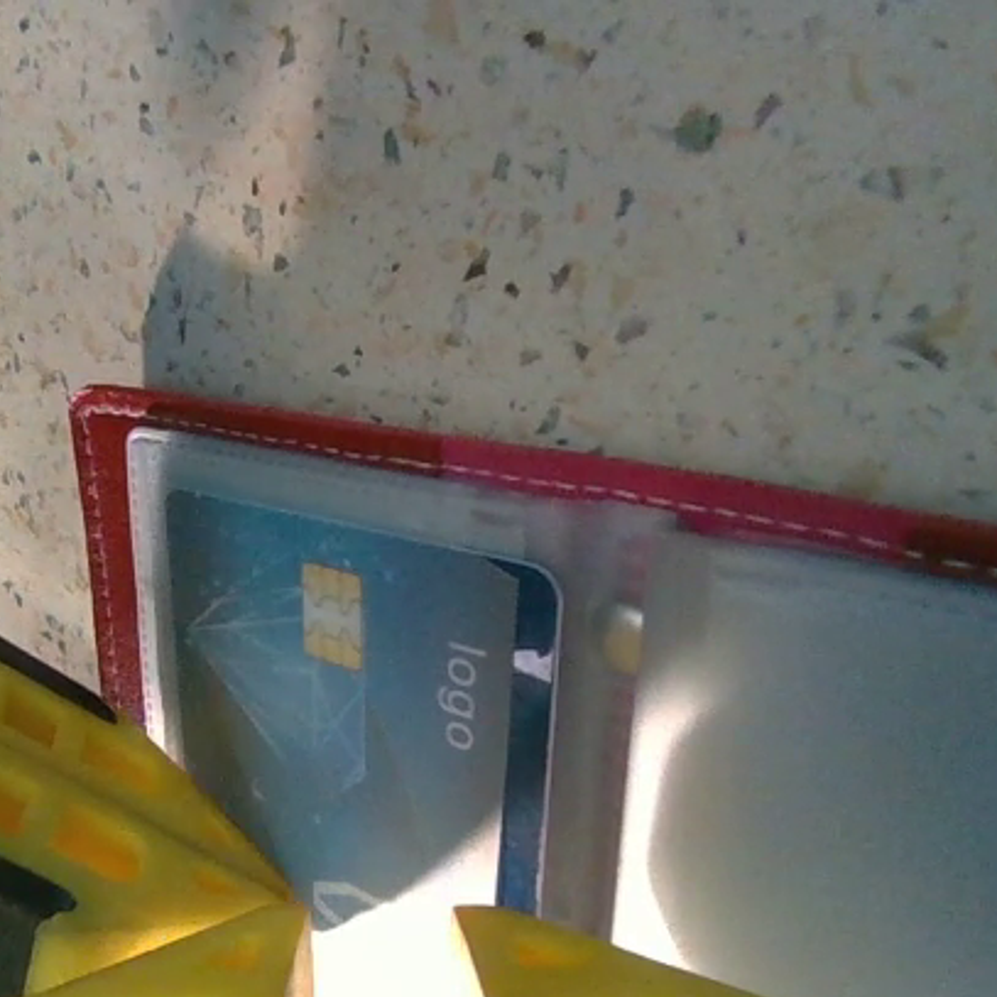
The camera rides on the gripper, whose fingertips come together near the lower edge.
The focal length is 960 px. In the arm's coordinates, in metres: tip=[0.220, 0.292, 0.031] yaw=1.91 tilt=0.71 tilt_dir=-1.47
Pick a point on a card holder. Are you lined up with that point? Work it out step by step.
Card holder: pixel (878, 785)
Spot straight below the gripper: (474, 879)
Offset right in the picture ≈ 0.036 m
Offset up in the picture ≈ 0.022 m
Picture right, in the arm's axes = (cos(yaw), sin(yaw)) = (cos(1.91), sin(1.91)) = (-0.333, 0.943)
Picture up, in the arm's axes = (-sin(yaw), cos(yaw)) = (-0.943, -0.333)
Move = offset right * picture right + offset up * picture up = 0.036 * (-0.333, 0.943) + 0.022 * (-0.943, -0.333) = (-0.033, 0.027) m
Target = tip + move = (0.220, 0.292) + (-0.033, 0.027) = (0.187, 0.319) m
Distance to move = sqrt((-0.033)^2 + 0.027^2) = 0.043 m
Lined up (within 0.02 m)? 0.043 >= 0.02, so no
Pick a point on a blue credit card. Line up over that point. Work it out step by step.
Blue credit card: pixel (363, 711)
Spot straight below the gripper: (474, 879)
Offset right in the picture ≈ -0.016 m
Offset up in the picture ≈ 0.016 m
Picture right, in the arm's axes = (cos(yaw), sin(yaw)) = (cos(1.91), sin(1.91)) = (-0.333, 0.943)
Picture up, in the arm's axes = (-sin(yaw), cos(yaw)) = (-0.943, -0.333)
Move = offset right * picture right + offset up * picture up = -0.016 * (-0.333, 0.943) + 0.016 * (-0.943, -0.333) = (-0.010, -0.020) m
Target = tip + move = (0.220, 0.292) + (-0.010, -0.020) = (0.210, 0.272) m
Distance to move = sqrt((-0.010)^2 + (-0.020)^2) = 0.022 m
Lined up to begin with (within 0.02 m)? 0.022 >= 0.02, so no
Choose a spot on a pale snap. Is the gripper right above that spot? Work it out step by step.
Pale snap: pixel (625, 643)
Spot straight below the gripper: (474, 879)
Offset right in the picture ≈ 0.014 m
Offset up in the picture ≈ 0.030 m
Picture right, in the arm's axes = (cos(yaw), sin(yaw)) = (cos(1.91), sin(1.91)) = (-0.333, 0.943)
Picture up, in the arm's axes = (-sin(yaw), cos(yaw)) = (-0.943, -0.333)
Move = offset right * picture right + offset up * picture up = 0.014 * (-0.333, 0.943) + 0.030 * (-0.943, -0.333) = (-0.033, 0.003) m
Target = tip + move = (0.220, 0.292) + (-0.033, 0.003) = (0.187, 0.295) m
Distance to move = sqrt((-0.033)^2 + 0.003^2) = 0.033 m
Lined up (within 0.02 m)? 0.033 >= 0.02, so no
